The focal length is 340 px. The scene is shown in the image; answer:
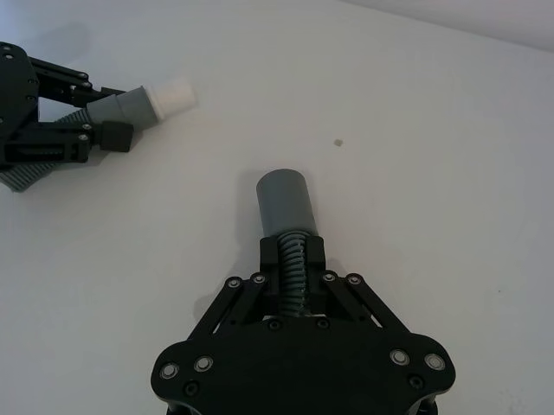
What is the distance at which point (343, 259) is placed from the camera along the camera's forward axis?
180mm

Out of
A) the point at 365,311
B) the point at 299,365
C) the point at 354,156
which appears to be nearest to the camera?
the point at 299,365

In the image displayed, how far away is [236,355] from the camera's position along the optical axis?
10.2 cm

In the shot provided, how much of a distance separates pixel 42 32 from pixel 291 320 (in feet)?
1.041

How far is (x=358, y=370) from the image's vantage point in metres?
0.096

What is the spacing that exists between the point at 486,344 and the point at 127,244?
0.190 m

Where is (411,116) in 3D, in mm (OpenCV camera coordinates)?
(89, -61, 226)

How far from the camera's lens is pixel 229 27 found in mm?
276

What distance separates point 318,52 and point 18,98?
19.5 centimetres

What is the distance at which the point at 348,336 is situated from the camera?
108mm

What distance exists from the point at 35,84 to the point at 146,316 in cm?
13.7

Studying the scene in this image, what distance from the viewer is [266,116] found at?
0.228 metres

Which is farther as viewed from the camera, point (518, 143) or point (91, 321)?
point (518, 143)

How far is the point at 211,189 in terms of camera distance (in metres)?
0.203

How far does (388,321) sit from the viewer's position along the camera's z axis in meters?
0.128

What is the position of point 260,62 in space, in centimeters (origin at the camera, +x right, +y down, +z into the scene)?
(-1.3, -10.9, 25.4)

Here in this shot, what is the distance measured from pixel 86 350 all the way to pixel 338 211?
14.8 centimetres

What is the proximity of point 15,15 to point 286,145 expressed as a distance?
27.4 cm

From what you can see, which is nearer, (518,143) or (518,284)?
(518,284)

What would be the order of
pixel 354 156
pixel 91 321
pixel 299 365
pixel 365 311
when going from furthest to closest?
pixel 354 156 → pixel 91 321 → pixel 365 311 → pixel 299 365

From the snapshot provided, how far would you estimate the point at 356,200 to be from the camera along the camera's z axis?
197 mm

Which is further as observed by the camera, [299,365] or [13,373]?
[13,373]

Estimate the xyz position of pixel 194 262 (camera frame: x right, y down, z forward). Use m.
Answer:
(-0.045, 0.030, 0.183)
